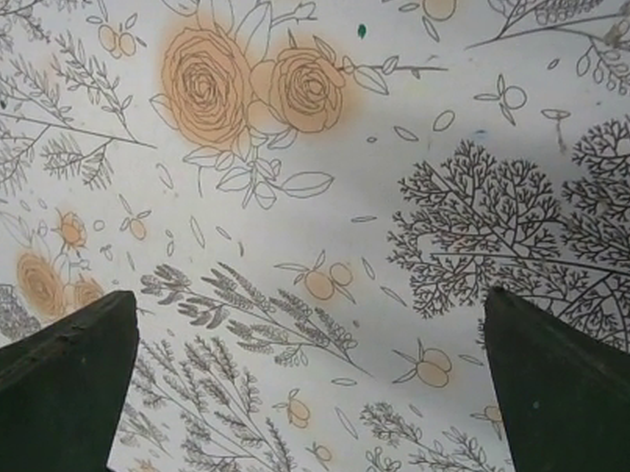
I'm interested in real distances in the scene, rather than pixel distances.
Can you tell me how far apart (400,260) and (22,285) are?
0.759 feet

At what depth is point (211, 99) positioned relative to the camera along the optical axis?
0.682ft

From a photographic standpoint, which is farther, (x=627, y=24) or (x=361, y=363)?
(x=361, y=363)

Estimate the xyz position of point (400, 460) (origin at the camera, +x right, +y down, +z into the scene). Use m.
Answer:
(0.031, 0.081, 0.223)

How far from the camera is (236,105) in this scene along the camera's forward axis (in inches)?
7.99

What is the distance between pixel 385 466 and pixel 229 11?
0.169 metres

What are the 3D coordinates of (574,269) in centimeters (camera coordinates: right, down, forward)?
(6.8, 0.9, 16.2)

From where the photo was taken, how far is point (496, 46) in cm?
15.1

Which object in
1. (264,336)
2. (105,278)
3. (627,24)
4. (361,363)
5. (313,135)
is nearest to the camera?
(627,24)

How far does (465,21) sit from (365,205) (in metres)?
0.062

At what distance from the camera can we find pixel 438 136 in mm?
169

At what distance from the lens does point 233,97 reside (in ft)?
0.665

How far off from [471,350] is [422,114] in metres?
0.074

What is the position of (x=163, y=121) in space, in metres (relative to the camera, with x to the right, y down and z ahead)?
(-0.056, -0.042, 0.225)

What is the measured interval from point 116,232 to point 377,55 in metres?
0.149

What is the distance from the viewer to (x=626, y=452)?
0.082 meters

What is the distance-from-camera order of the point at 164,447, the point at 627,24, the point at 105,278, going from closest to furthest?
the point at 627,24 → the point at 105,278 → the point at 164,447

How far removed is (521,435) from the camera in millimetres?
124

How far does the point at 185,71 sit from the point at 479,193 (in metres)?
0.108

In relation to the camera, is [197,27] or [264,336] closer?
[197,27]

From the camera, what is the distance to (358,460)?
0.773 ft

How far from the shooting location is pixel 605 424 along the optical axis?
88mm

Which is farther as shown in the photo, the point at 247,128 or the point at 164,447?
the point at 164,447
